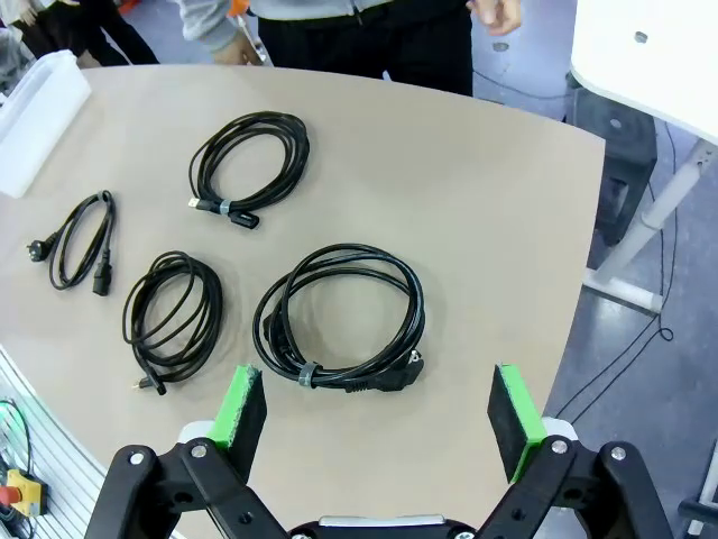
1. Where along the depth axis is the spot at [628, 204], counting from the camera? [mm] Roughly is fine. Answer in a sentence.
The camera is separated from the spot at [628, 204] by 1047mm.
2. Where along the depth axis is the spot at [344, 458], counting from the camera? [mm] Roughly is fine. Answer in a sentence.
The camera is separated from the spot at [344, 458] by 344mm.
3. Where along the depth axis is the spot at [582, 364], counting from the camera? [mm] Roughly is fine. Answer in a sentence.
The camera is separated from the spot at [582, 364] by 1117mm.
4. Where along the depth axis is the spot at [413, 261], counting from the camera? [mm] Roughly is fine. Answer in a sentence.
The camera is separated from the spot at [413, 261] by 396mm.
